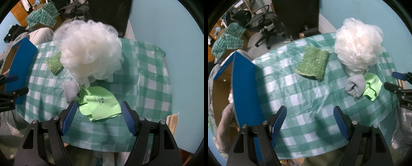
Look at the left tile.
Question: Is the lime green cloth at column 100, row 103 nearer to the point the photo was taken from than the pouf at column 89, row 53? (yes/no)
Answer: No

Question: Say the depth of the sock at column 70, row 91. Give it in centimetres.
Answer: 17.9 centimetres

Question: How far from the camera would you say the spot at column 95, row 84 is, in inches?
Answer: 8.9 inches

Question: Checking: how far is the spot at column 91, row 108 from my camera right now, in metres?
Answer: 0.182 metres

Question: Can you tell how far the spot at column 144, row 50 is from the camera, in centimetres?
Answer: 24.2 centimetres

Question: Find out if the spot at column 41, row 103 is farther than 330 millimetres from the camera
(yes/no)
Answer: No

